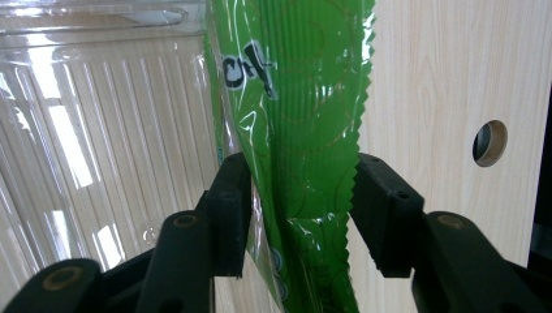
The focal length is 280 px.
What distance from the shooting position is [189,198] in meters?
0.20

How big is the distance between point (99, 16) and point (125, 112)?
2.21 inches

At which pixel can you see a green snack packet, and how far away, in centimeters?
(306, 98), 5.0 centimeters

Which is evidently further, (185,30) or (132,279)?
(185,30)

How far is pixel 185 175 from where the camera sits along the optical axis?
0.20 meters

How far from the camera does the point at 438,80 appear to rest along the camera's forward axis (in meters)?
0.25

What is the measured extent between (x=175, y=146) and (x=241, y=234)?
13.6 cm

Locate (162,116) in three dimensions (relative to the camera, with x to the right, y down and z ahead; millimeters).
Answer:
(-75, -26, 186)

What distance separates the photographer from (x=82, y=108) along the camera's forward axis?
0.559 feet

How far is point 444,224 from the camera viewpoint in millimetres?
66

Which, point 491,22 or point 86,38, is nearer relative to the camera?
point 86,38

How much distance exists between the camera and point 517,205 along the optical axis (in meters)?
0.33

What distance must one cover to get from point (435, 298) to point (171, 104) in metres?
0.17

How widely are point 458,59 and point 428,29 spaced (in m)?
0.04

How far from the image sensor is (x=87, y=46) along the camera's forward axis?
16.4 cm

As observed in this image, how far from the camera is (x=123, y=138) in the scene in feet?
0.59

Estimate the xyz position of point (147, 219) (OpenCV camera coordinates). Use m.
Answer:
(-0.090, 0.045, 0.198)
